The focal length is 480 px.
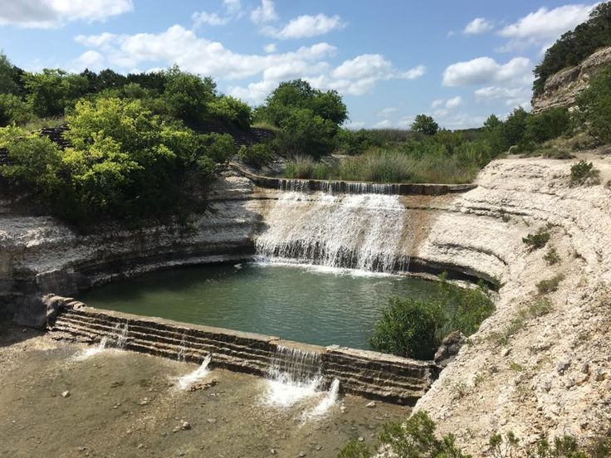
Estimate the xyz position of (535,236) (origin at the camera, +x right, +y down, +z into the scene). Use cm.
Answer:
(702, 24, 1476)

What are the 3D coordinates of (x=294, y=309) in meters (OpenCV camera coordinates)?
(-0.34, 2.45, 14.61)

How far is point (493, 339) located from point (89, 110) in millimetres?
18864

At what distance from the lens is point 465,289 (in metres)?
13.1

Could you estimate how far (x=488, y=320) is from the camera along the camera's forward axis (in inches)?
400

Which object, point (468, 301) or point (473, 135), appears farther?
point (473, 135)

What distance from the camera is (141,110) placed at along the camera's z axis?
897 inches

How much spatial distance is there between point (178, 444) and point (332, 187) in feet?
53.3

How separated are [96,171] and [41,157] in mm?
1884

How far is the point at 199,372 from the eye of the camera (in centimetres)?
1080

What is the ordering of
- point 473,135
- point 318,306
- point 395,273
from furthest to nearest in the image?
point 473,135
point 395,273
point 318,306

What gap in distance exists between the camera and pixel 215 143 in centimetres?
2478

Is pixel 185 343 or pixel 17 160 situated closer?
pixel 185 343

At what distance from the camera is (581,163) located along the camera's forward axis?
1625 centimetres

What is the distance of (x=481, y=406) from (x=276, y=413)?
12.9ft

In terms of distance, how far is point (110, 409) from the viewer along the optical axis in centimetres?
931

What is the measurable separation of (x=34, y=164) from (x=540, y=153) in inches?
793

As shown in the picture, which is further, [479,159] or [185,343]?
[479,159]

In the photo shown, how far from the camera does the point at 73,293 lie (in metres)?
15.9

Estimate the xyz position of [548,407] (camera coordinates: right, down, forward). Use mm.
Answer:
(2983, 2198, 5926)

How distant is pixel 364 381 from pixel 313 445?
214cm

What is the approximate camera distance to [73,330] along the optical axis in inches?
508

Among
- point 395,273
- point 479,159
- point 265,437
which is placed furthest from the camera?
point 479,159
